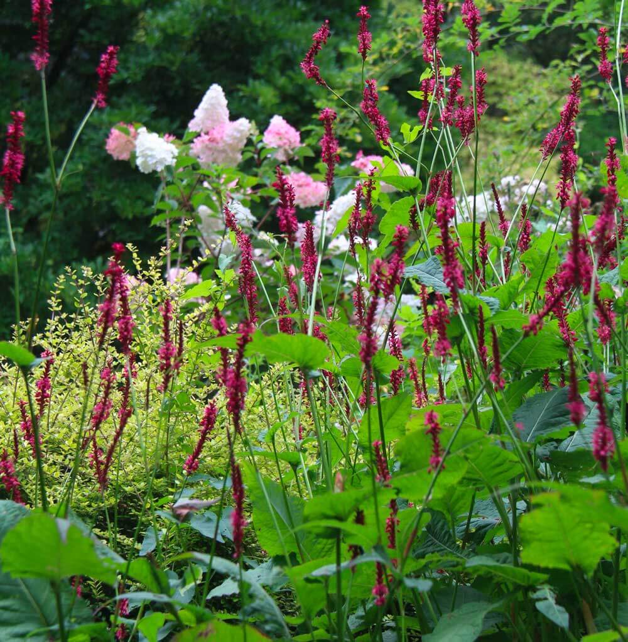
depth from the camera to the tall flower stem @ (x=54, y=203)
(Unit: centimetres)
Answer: 111.0
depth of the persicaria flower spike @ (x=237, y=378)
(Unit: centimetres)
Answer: 105.5
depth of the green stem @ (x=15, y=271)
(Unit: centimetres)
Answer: 111.9
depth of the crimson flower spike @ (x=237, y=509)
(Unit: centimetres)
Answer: 103.1
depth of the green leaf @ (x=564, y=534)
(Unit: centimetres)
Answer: 98.4
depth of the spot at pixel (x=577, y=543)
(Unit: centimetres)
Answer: 98.9
